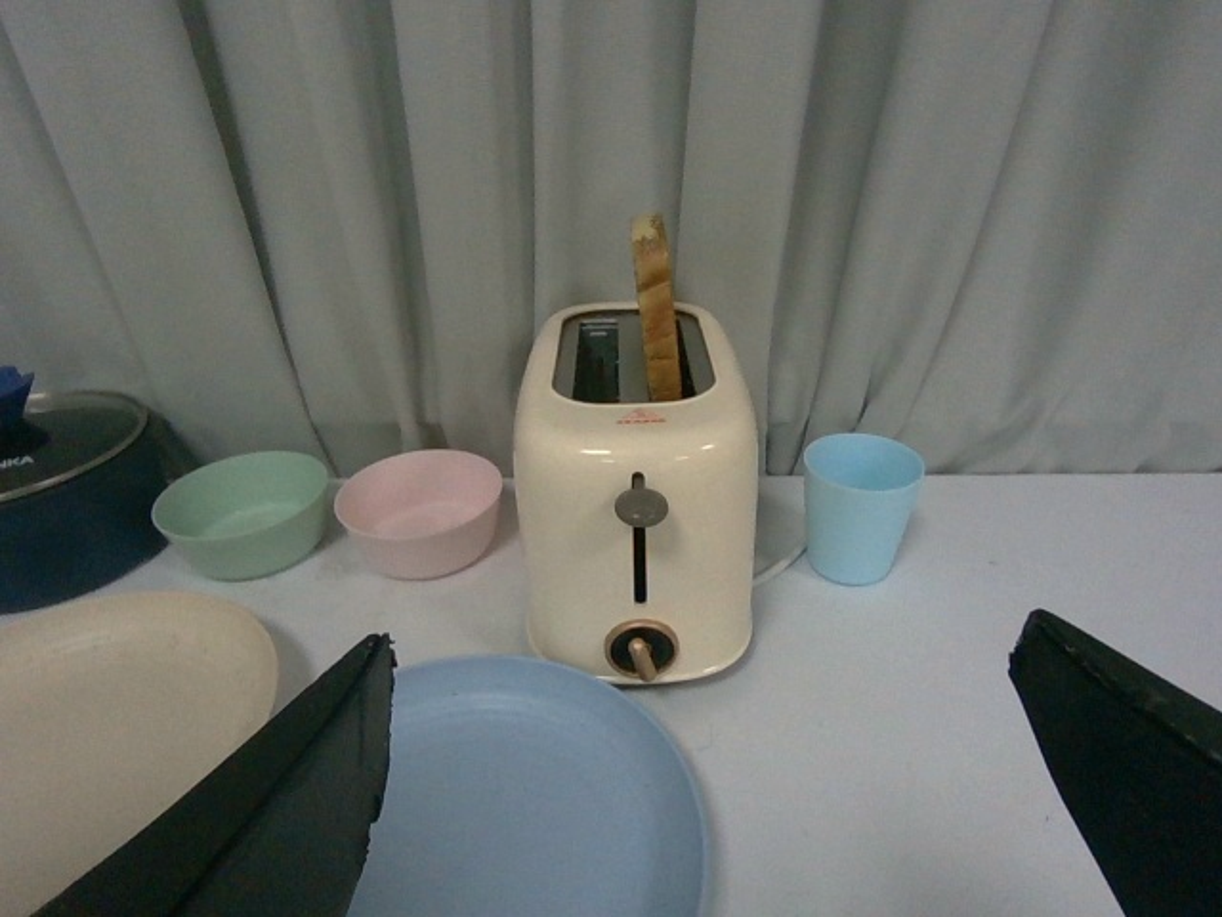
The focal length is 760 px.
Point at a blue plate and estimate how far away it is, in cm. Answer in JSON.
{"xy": [541, 797], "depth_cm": 36.6}
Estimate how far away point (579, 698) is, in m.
0.40
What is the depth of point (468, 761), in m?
0.39
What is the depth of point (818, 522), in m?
0.49
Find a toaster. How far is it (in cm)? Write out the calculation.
Pixel: (638, 488)
Edges: (516, 492), (757, 492)
Apparent span = 757 - 516 = 241 px
Real span ≈ 12.0 cm
Distance = focal length × real span / apparent span = 760 × 12.0 / 241 = 37.8 cm
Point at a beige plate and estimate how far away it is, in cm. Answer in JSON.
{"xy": [134, 692], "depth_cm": 42.5}
